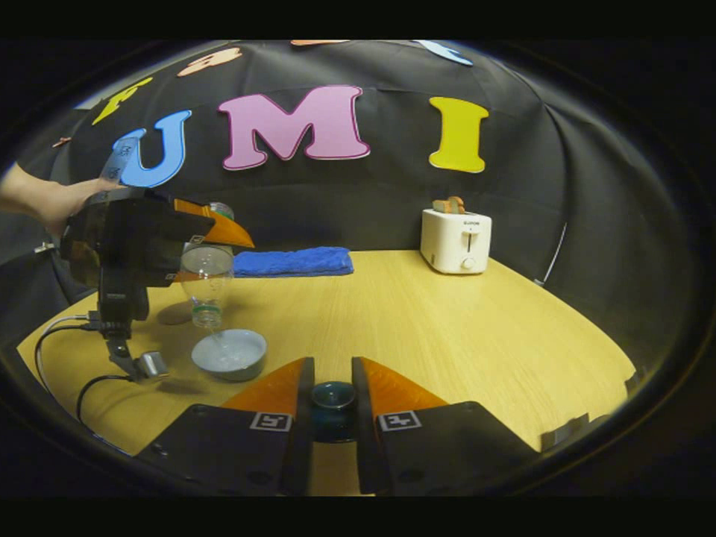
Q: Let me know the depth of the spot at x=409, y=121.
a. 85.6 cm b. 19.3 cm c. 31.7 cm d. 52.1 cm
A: d. 52.1 cm
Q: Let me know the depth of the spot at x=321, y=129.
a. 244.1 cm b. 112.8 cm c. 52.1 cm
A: c. 52.1 cm
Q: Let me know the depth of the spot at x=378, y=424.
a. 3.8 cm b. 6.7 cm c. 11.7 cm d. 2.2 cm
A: b. 6.7 cm
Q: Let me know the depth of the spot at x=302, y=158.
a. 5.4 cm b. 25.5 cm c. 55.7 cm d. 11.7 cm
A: c. 55.7 cm
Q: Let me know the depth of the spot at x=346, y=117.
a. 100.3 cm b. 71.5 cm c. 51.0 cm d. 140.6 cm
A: c. 51.0 cm
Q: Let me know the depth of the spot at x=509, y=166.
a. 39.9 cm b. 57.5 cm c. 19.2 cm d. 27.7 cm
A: b. 57.5 cm
